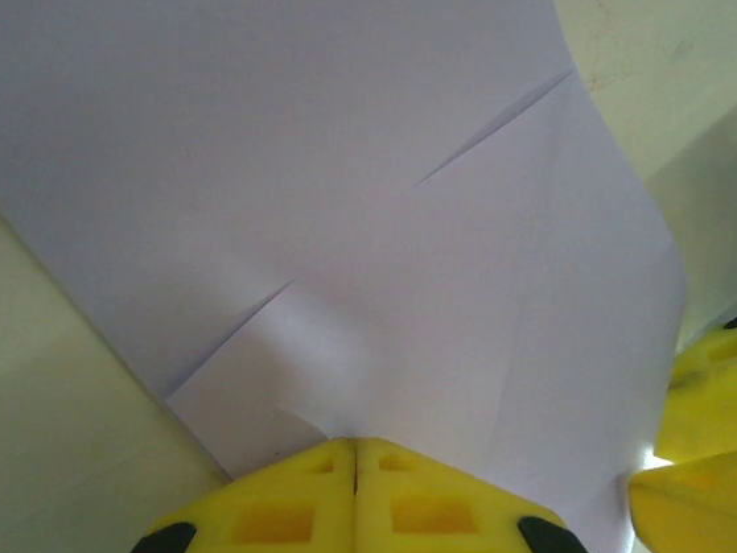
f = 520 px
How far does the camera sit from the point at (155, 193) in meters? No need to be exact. about 0.07 m
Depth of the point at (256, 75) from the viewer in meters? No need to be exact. about 0.07 m
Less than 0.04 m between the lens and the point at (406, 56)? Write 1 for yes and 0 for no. 0
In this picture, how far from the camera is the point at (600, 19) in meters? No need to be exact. about 0.11 m
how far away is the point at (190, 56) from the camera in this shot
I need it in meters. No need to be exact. about 0.07 m
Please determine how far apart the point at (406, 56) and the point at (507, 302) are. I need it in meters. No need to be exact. about 0.05 m
